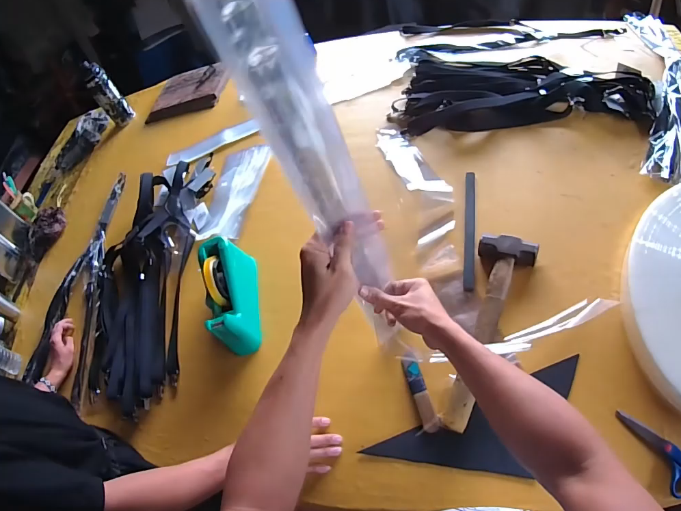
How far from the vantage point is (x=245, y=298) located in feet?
2.491

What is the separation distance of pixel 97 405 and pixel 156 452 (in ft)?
0.668

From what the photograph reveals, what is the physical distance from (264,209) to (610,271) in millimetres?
830

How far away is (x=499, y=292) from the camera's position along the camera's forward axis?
63.7cm

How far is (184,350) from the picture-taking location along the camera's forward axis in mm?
799

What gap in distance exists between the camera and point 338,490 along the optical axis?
59.2 cm

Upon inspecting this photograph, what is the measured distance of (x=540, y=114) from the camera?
0.832 m

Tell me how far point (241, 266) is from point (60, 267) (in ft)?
2.318

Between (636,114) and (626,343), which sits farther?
(636,114)

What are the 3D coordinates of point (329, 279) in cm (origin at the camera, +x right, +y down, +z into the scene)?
(-1.2, 2.5, 44.0)

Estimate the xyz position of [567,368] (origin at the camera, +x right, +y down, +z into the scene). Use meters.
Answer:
(0.348, 0.179, 0.569)

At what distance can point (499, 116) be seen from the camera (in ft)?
2.795

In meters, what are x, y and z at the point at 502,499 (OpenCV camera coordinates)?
(0.219, 0.348, 0.490)

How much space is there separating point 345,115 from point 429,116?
0.793ft

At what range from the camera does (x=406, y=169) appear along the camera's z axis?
32.64 inches

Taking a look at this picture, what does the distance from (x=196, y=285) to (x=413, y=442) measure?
556 mm

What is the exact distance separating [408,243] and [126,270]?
2.242 ft

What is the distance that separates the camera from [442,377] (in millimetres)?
622

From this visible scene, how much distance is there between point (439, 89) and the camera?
92.1cm
